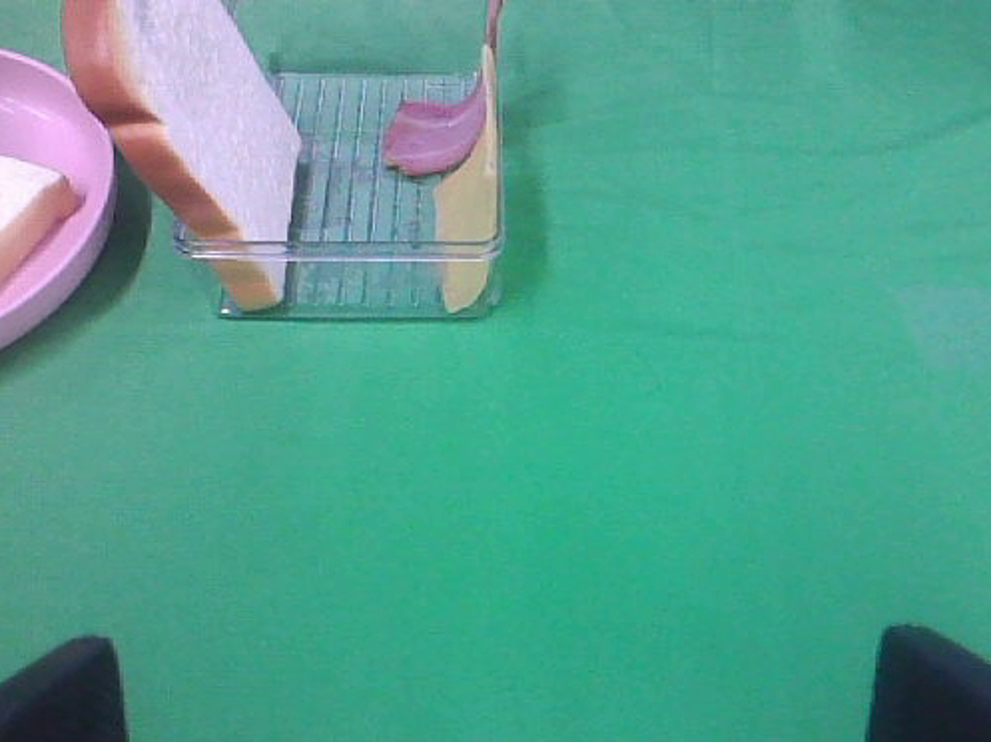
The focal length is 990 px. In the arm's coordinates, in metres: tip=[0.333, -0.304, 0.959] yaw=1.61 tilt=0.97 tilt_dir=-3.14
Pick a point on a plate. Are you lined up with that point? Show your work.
Plate: at (50, 246)
Spot straight below the gripper: below the picture
Offset right in the picture ≈ -0.175 m
Offset up in the picture ≈ 0.279 m
Picture right, in the arm's axes = (cos(yaw), sin(yaw)) = (cos(1.61), sin(1.61)) = (-0.039, 0.999)
Picture up, in the arm's axes = (-sin(yaw), cos(yaw)) = (-0.999, -0.039)
Move = offset right × picture right + offset up × picture up = -0.175 × (-0.039, 0.999) + 0.279 × (-0.999, -0.039) = (-0.272, -0.186) m
New position = tip + move = (0.333, -0.304) + (-0.272, -0.186) = (0.061, -0.490) m
Distance to move = √((-0.272)² + (-0.186)²) = 0.330 m
Lined up (within 0.02 m)? 0.330 ≥ 0.02, so no
